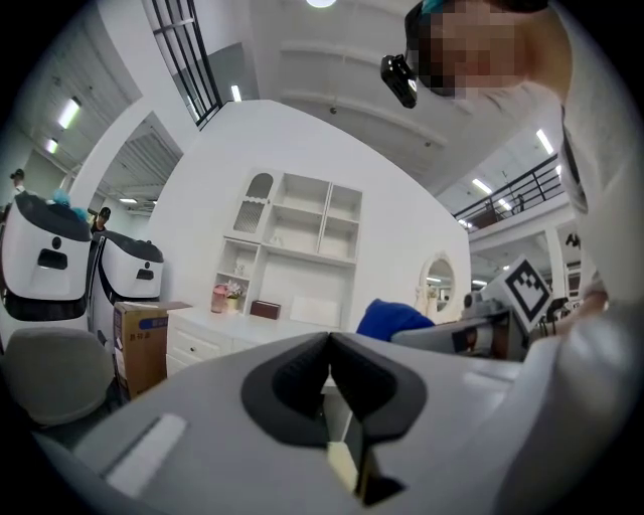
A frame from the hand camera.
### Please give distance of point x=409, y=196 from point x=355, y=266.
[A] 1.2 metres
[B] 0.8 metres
[A]

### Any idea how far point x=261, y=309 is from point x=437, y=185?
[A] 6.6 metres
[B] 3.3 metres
[A]

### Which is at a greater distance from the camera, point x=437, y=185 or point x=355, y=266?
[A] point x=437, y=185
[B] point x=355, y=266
[A]

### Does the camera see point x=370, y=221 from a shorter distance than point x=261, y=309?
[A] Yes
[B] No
[B]

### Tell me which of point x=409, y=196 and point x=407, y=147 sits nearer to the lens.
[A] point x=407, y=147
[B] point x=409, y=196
[B]

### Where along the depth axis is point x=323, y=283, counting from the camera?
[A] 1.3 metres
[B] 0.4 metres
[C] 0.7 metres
[A]

